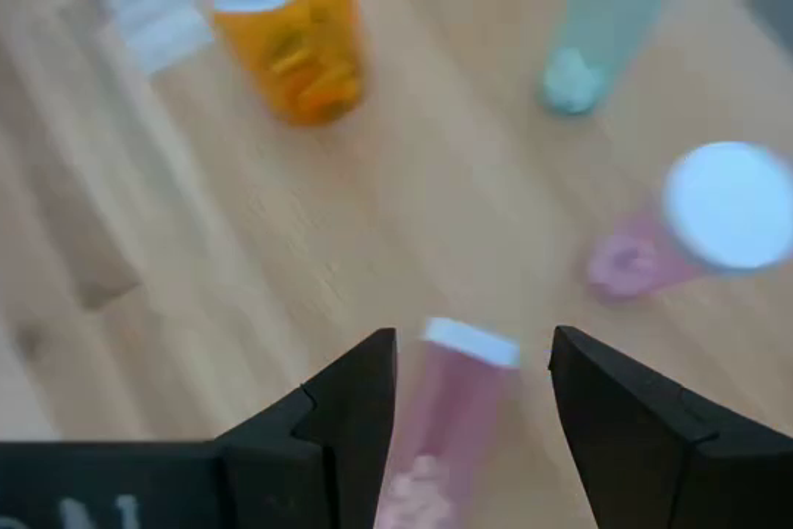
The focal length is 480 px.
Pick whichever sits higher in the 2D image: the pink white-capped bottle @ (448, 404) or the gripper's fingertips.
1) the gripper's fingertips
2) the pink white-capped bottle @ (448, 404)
1)
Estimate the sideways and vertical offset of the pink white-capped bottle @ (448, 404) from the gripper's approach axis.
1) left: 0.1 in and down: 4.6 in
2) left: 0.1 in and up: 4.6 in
1)
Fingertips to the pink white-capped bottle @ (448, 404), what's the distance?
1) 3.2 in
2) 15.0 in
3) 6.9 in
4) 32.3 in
3)
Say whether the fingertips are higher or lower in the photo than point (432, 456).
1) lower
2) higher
2)
